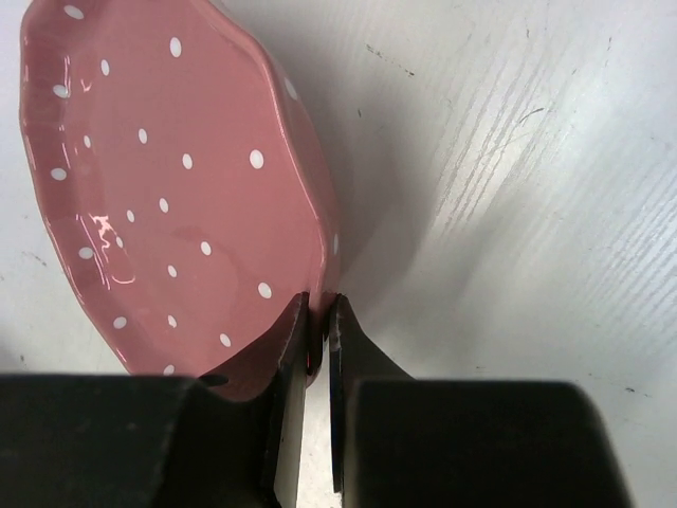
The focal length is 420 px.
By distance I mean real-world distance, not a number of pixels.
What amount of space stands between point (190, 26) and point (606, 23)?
131mm

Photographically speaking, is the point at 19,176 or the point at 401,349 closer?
the point at 401,349

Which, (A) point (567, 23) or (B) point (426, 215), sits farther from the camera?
(B) point (426, 215)

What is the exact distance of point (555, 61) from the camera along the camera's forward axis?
135 millimetres

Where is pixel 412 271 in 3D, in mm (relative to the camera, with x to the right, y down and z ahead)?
(31, 5, 174)

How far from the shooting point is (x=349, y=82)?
0.559ft

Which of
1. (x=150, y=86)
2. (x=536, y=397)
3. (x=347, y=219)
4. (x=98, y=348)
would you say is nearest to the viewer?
(x=536, y=397)

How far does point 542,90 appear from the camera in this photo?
0.139m

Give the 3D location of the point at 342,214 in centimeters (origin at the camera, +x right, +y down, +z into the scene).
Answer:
(0.1, -2.0, 18.4)

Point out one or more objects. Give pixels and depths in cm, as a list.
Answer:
- pink dotted plate (159, 191): 16.6 cm

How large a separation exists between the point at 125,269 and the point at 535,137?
0.609 feet

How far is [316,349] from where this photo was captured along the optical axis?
0.130 m

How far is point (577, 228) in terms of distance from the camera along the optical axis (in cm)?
14.2

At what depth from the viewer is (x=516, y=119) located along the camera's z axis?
0.473ft

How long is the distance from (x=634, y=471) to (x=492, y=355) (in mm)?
143

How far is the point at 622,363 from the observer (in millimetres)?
144

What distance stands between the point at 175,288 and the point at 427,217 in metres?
0.112

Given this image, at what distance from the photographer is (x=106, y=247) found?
0.655 feet
